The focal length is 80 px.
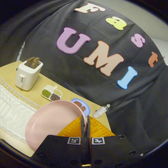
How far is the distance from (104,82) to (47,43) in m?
0.84

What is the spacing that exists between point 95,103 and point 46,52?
36.99 inches

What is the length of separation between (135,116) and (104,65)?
0.88 metres

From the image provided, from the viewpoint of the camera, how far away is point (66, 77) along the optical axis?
848 millimetres

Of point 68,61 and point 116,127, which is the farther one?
point 116,127

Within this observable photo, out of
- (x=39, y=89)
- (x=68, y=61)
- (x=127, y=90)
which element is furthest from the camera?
(x=127, y=90)

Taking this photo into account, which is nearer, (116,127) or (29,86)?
(29,86)

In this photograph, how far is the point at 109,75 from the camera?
819 mm

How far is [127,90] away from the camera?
87.3 cm

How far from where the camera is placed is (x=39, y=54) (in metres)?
0.71

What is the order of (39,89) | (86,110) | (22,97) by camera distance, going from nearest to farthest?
(22,97)
(39,89)
(86,110)

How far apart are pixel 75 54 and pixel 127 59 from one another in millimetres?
570

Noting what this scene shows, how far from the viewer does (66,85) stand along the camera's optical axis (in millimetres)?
893

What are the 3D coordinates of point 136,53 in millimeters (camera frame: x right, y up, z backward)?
(629, 428, -686)

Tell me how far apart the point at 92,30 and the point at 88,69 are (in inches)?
19.88

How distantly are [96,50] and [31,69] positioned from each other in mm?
617

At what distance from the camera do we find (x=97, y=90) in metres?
0.90

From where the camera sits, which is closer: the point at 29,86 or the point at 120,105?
the point at 29,86

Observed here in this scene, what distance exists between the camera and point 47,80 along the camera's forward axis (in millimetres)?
686

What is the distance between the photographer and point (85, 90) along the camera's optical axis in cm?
90.6

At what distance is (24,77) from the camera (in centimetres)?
37.3

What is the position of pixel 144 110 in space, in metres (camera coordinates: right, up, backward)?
(0.802, -0.401, -0.712)

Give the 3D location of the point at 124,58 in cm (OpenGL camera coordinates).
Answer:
(45.3, 32.9, -72.9)
